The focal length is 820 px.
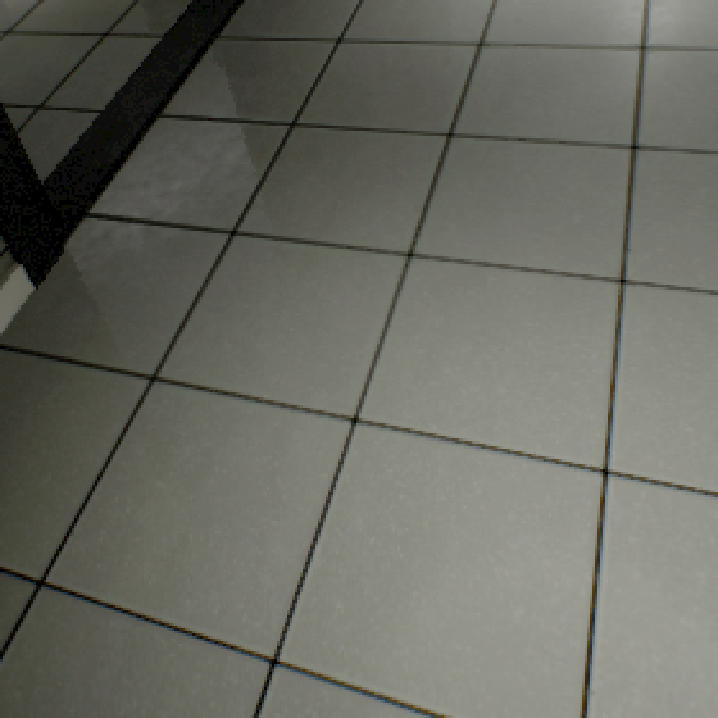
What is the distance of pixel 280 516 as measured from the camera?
1714 mm

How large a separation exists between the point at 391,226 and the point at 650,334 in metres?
0.68

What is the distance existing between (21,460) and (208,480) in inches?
17.8

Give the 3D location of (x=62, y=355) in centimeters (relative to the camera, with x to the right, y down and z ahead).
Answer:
(-75, -2, 204)

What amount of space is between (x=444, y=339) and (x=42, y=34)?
232cm

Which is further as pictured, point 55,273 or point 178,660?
point 55,273

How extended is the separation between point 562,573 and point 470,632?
0.20 m

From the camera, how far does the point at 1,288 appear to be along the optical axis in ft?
6.78

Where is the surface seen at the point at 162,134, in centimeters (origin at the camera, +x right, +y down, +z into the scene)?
(-65, -74, 257)

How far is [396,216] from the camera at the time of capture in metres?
2.20

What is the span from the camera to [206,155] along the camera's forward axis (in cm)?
247

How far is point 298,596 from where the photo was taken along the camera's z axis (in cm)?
162

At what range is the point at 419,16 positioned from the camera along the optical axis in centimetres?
282

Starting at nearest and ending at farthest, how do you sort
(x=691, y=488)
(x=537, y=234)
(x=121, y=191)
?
(x=691, y=488) → (x=537, y=234) → (x=121, y=191)

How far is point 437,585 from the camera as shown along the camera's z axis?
1.60 metres

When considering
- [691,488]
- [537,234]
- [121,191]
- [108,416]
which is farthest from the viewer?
[121,191]

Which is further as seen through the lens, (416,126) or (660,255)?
(416,126)

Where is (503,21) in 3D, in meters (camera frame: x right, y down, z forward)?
(0.50, -1.17, 2.73)

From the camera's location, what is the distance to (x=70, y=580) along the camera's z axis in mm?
1679

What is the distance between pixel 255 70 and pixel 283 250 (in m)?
0.93

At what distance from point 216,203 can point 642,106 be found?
4.13 feet

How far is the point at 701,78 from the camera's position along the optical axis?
2.40m

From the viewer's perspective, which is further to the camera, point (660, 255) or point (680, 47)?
point (680, 47)
